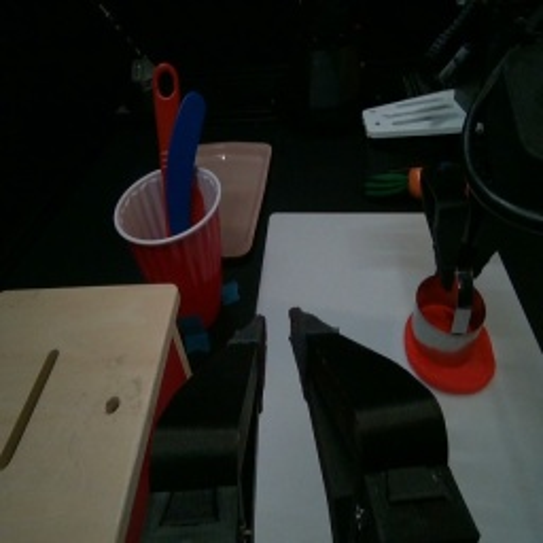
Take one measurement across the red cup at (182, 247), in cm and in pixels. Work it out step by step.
Actual size ≈ 7.4 cm
Opposite edges: (133, 249), (220, 247)
Apparent size = √((220 − 133)² + (249 − 247)²) = 87 px
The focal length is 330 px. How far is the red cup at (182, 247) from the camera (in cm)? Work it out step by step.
Distance from the camera = focal length × actual size ÷ apparent size = 330 × 7.4 ÷ 87 = 28.1 cm
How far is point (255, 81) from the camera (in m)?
0.676
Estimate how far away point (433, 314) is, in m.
0.277
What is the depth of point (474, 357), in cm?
28.1
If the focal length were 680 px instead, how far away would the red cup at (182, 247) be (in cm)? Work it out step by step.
Distance from the camera = focal length × actual size ÷ apparent size = 680 × 7.4 ÷ 87 = 57.8 cm
